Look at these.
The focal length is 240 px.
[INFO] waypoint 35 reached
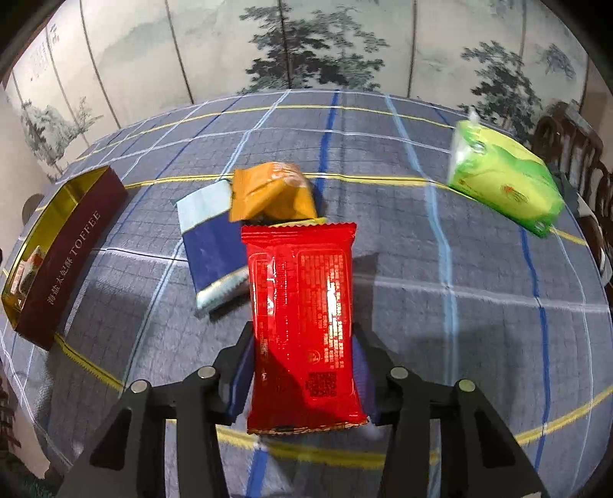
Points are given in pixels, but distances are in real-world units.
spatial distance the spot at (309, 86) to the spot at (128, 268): 93 cm
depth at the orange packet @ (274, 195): 16 cm
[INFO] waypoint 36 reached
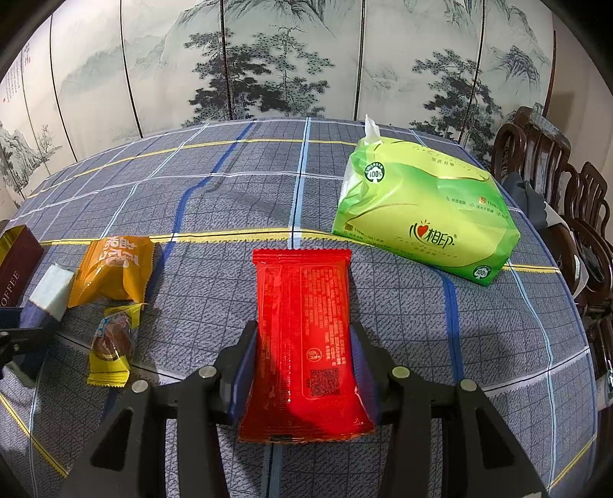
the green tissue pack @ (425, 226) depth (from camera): 13 cm
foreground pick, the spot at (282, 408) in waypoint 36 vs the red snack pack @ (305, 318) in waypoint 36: the spot at (282, 408) in waypoint 36
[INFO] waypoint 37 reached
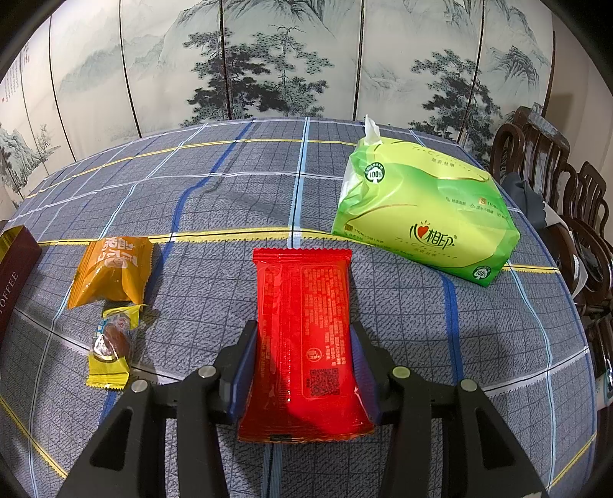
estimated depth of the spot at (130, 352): 11 cm
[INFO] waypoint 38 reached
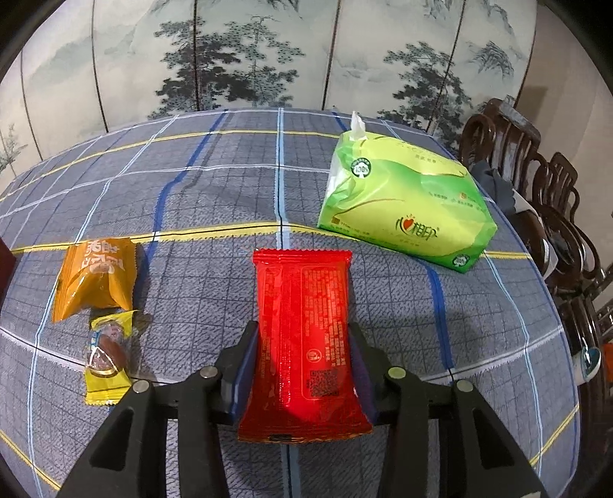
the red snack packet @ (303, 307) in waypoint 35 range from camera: 11 cm
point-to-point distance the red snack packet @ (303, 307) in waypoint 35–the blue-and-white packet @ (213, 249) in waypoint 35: 8 cm
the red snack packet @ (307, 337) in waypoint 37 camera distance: 11 cm
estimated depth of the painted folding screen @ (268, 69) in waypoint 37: 62 cm
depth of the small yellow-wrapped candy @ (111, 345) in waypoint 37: 9 cm
